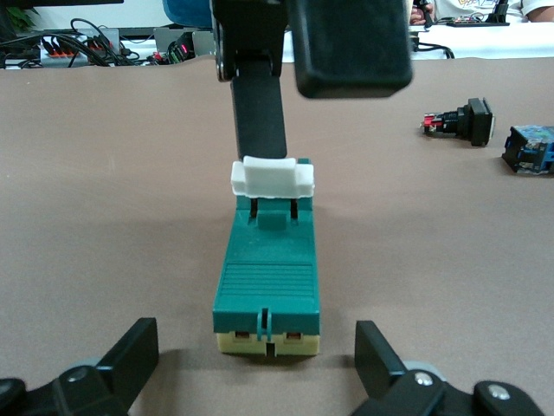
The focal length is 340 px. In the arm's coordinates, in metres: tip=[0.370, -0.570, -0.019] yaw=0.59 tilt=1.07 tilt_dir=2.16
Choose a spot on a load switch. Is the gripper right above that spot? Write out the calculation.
Load switch: at (269, 276)
Spot straight below the gripper: (258, 338)
Offset right in the image: about 0.006 m
Offset up in the image: about 0.004 m
Image right, in the arm's axes = (cos(yaw), sin(yaw)) = (cos(0.59), sin(0.59)) = (0.831, 0.556)
Image up, in the arm's axes = (-sin(yaw), cos(yaw)) = (-0.556, 0.831)
Move = offset right * image right + offset up * image up = 0.006 * (0.831, 0.556) + 0.004 * (-0.556, 0.831) = (0.003, 0.007) m
Goal = tip + move = (0.370, -0.570) + (0.003, 0.007) = (0.373, -0.563) m
Length of the move = sqrt(0.003^2 + 0.007^2) = 0.008 m
Lined up (within 0.02 m)? 0.008 < 0.02, so yes
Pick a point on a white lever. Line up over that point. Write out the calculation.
White lever: at (273, 179)
Spot straight below the gripper: (258, 338)
Offset right in the image: about 0.008 m
Offset up in the image: about 0.051 m
Image right, in the arm's axes = (cos(yaw), sin(yaw)) = (cos(0.59), sin(0.59)) = (0.831, 0.556)
Image up, in the arm's axes = (-sin(yaw), cos(yaw)) = (-0.556, 0.831)
Move = offset right * image right + offset up * image up = 0.008 * (0.831, 0.556) + 0.051 * (-0.556, 0.831) = (-0.022, 0.047) m
Goal = tip + move = (0.370, -0.570) + (-0.022, 0.047) = (0.348, -0.523) m
Length of the move = sqrt((-0.022)^2 + 0.047^2) = 0.052 m
Lined up to begin with (within 0.02 m)? 0.052 >= 0.02, so no
